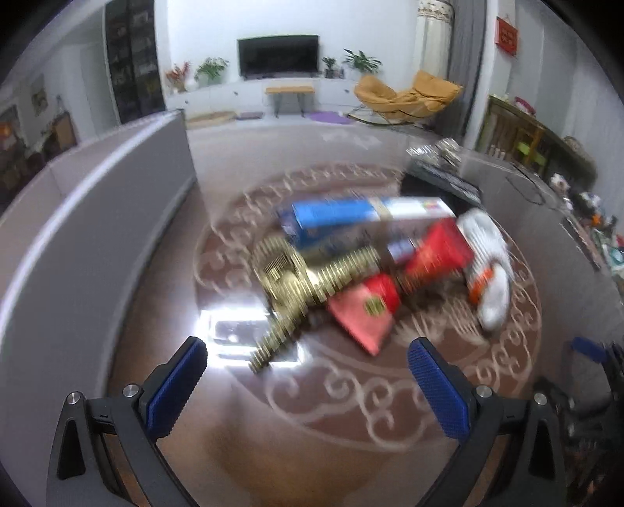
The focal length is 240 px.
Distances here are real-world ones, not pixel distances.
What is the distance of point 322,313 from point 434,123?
2.85 m

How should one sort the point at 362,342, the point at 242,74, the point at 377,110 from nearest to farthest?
the point at 362,342, the point at 377,110, the point at 242,74

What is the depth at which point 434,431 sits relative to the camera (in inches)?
5.05

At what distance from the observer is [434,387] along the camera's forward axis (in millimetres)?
86

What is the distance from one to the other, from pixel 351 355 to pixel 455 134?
287.3cm

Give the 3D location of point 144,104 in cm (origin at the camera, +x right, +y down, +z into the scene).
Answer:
(-208.0, -213.2, 201.9)

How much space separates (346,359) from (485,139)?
2717 millimetres

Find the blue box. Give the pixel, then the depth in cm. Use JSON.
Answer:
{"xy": [351, 218], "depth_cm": 17.8}

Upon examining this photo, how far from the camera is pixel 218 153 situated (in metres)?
0.39

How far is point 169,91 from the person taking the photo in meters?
1.97

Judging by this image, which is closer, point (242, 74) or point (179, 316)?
point (179, 316)

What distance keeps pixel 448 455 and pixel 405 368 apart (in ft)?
0.27

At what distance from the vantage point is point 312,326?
18.4 cm

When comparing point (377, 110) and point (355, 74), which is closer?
point (377, 110)

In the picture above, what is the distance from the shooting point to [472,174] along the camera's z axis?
0.38 m

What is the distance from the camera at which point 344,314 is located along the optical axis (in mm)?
173

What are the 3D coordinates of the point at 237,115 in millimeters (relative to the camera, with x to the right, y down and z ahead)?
(-741, -1666, 2148)

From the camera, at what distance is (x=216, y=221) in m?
0.26
